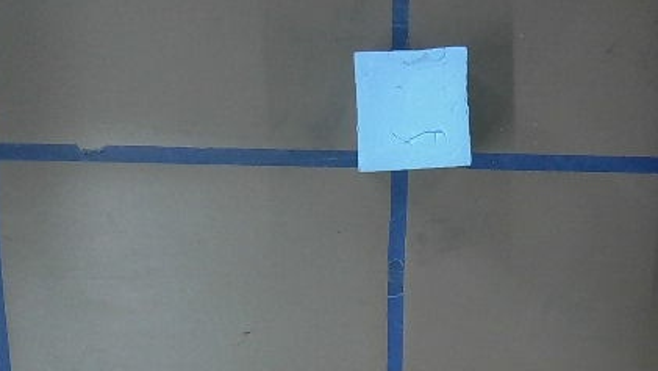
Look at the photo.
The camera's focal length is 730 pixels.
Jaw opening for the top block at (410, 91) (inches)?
It measures about 2.2 in.
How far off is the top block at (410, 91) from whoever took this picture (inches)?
14.8 in or so.
